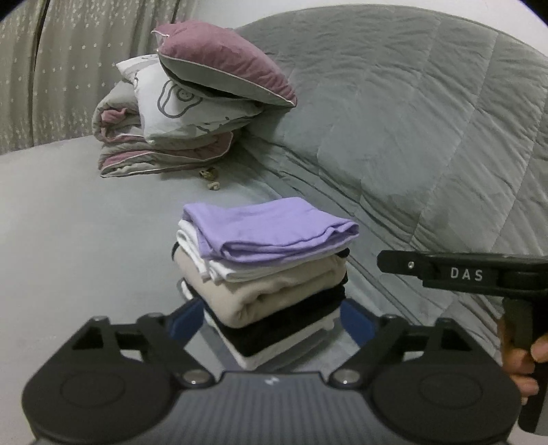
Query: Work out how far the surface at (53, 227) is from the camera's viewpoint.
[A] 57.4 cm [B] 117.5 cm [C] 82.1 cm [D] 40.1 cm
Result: [D]
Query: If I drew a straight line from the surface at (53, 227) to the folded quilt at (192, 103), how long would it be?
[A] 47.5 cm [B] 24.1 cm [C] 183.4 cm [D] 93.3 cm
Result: [A]
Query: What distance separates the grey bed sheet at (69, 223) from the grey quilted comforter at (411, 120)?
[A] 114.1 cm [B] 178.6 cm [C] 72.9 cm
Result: [C]
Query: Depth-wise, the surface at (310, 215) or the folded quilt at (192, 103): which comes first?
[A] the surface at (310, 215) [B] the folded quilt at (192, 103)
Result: [A]
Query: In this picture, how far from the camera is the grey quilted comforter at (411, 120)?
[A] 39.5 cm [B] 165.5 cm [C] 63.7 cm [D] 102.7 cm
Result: [A]
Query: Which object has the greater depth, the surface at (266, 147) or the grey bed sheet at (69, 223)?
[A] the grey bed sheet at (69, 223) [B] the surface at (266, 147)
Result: [B]
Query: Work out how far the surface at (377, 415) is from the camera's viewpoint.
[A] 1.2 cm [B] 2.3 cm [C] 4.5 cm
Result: [C]
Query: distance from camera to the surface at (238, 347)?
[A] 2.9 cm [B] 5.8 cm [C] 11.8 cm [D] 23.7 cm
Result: [D]
